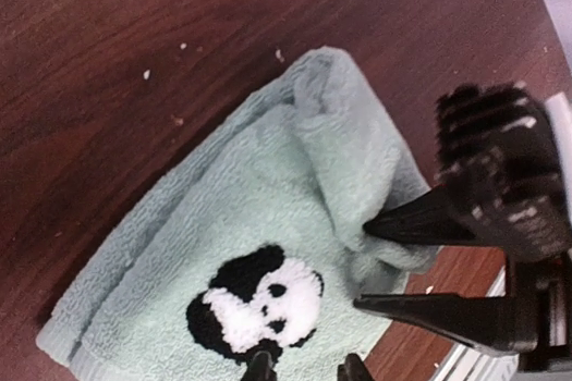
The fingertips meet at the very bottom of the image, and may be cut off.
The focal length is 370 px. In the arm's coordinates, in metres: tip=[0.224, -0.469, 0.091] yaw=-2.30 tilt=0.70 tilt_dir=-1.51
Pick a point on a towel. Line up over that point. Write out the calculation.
Towel: at (244, 256)
Where the gripper would land: (228, 307)
Gap right in the picture ≈ 0.008 m
Gap up in the picture ≈ 0.022 m
Picture right, in the arm's axes = (cos(yaw), sin(yaw)) = (cos(-2.30), sin(-2.30)) = (-0.666, -0.746)
Picture up, in the arm's axes = (-sin(yaw), cos(yaw)) = (0.746, -0.666)
Move = gap right * picture right + gap up * picture up = 0.008 * (-0.666, -0.746) + 0.022 * (0.746, -0.666) = (0.011, -0.021) m
Goal = tip + move = (0.224, -0.469) + (0.011, -0.021) = (0.235, -0.490) m
Distance to move = sqrt(0.011^2 + (-0.021)^2) = 0.024 m
Lined up before the move (within 0.02 m)? 0.024 >= 0.02, so no
